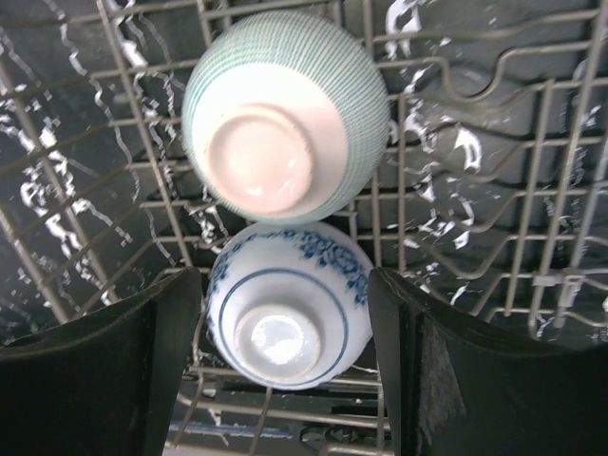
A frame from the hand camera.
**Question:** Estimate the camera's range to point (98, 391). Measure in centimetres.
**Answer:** 7 centimetres

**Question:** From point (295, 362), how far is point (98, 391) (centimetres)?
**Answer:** 14 centimetres

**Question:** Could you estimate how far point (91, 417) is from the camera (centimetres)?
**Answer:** 7 centimetres

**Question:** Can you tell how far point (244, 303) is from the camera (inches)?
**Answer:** 8 inches

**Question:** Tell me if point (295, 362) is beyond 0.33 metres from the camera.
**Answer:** no

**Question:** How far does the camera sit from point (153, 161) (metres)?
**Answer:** 0.25 metres

